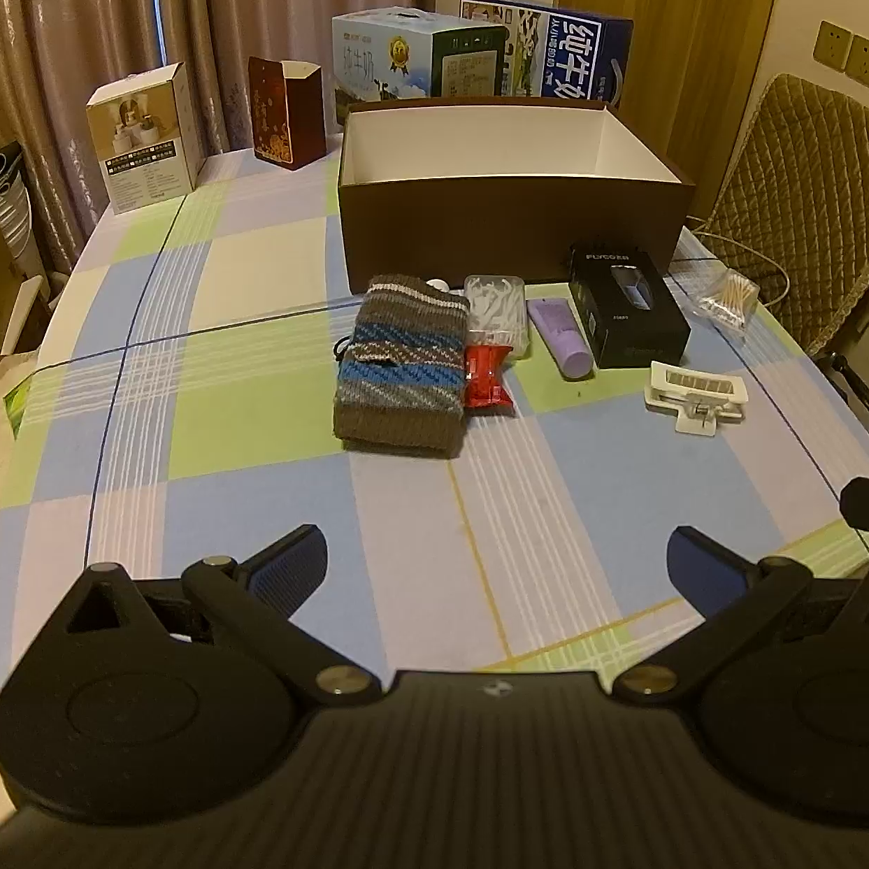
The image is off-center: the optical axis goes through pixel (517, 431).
Give the position of the striped knitted pouch in the camera frame (x right, y down, z forward), in centimeters.
Answer:
(-7.0, -1.4, 36.8)
